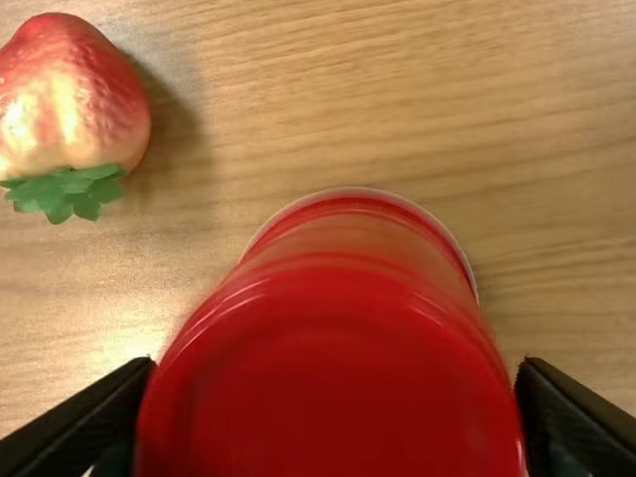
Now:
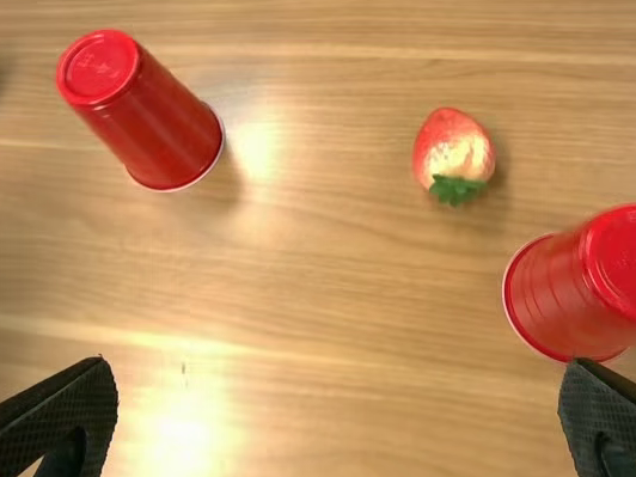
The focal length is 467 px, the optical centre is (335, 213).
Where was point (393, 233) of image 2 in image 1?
[29, 281]
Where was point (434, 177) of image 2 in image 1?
[3, 184]
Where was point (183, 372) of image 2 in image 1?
out of view
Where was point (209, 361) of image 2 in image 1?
out of view
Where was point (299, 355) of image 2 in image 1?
out of view
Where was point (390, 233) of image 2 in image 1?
[23, 283]
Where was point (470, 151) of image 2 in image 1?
[46, 112]
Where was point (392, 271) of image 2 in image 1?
[43, 352]
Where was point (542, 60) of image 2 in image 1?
out of view
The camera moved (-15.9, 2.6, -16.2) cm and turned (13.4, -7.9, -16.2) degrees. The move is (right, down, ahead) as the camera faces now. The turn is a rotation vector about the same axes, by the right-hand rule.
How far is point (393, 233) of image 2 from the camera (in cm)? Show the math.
In image 1: (29, 281)
Lens distortion: small
Corrected for the turn = (29, 281) rotated by (-13.4, 7.9, 16.2) degrees = (82, 308)
Disparity in x = 82 - 393 = -311 px
Pixels from centre = 82 - 335 = -253 px
Depth = (focal length * move right - pixels from centre * move ahead) / disparity = (467 * (-15.9) - (-253) * (-16.2)) / (-311) = (-7425.3 - 4098.6) / (-311) = -11523.9 / (-311) = 37.1 cm
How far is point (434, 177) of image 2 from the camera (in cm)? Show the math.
In image 1: (3, 184)
Lens distortion: small
Corrected for the turn = (3, 184) rotated by (-13.4, 7.9, 16.2) degrees = (98, 215)
Disparity in x = 98 - 434 = -336 px
Pixels from centre = 98 - 335 = -237 px
Depth = (focal length * move right - pixels from centre * move ahead) / disparity = (467 * (-15.9) - (-237) * (-16.2)) / (-336) = (-7425.3 - 3839.4) / (-336) = -11264.7 / (-336) = 33.5 cm
